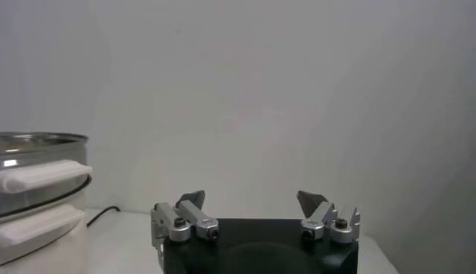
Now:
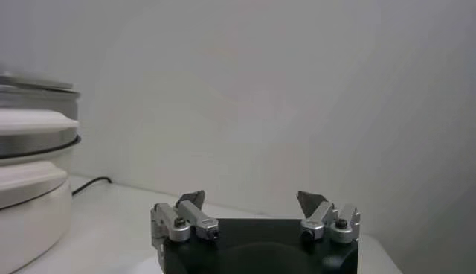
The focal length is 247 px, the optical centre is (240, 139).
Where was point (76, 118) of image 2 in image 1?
[86, 160]
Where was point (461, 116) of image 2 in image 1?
[435, 119]
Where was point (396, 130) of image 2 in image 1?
[379, 137]
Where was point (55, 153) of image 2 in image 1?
[72, 196]
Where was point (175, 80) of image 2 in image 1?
[171, 109]
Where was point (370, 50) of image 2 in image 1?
[346, 66]
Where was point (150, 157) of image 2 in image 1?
[155, 183]
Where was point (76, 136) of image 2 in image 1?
[88, 176]
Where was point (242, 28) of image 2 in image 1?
[228, 57]
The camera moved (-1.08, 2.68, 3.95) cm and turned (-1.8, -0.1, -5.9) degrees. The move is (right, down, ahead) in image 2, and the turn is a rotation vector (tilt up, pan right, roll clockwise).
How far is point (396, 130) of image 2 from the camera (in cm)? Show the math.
Same point in image 1: (379, 137)
Lens distortion: small
Corrected for the turn = (379, 137) rotated by (1.8, 0.1, 5.9) degrees = (379, 144)
Shift in x = 379 − 396 = -17 px
Pixels from centre = 379 − 240 = 139 px
Depth = (focal length × move right − pixels from centre × move ahead) ÷ shift = (247 × (-1.08) − 139 × 3.95) ÷ (-17) = (-266.76 − 549.05) ÷ (-17) = -815.81 ÷ (-17) = 48.0 cm
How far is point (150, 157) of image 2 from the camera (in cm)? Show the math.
Same point in image 1: (155, 183)
Lens distortion: small
Corrected for the turn = (155, 183) rotated by (1.8, 0.1, 5.9) degrees = (152, 166)
Shift in y = 166 − 157 = 9 px, too small to triangulate
Depth ≈ 59.0 cm
